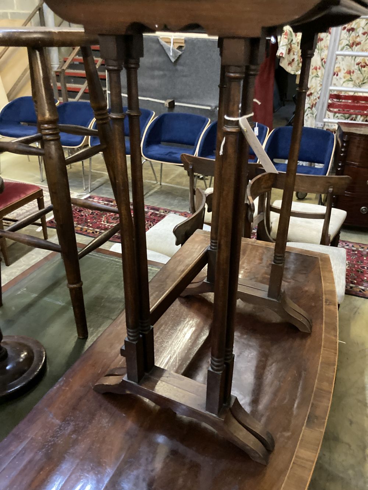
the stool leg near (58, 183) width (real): 1.5 inches
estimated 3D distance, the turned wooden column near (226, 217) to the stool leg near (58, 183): 17.3 inches
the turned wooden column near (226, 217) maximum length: 20.9 inches
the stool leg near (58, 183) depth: 43.7 inches
